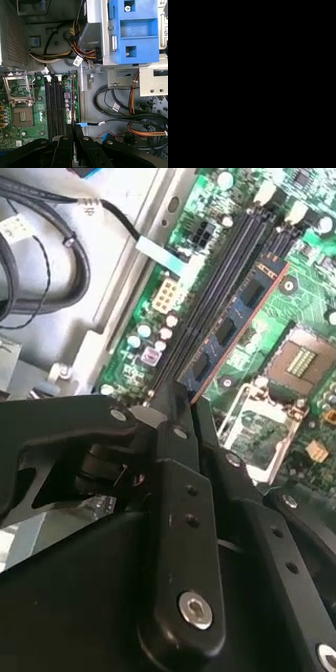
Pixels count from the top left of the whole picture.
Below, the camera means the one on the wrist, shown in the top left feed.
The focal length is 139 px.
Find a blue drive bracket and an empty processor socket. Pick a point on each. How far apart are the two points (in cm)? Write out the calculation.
Blue drive bracket: at (133, 31), depth ~ 13.5 cm
Empty processor socket: at (23, 117), depth ~ 29.0 cm
Offset in the image plane ~ 19.5 cm
Depth offset = 29.0 - 13.5 = 15.5 cm
Total distance = sqrt(offset in the image plane**2 + depth offset**2) = sqrt(19.5**2 + 15.5**2) = 24.9 cm
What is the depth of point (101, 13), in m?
0.138
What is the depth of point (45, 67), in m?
0.283
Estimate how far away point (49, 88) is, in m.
0.282
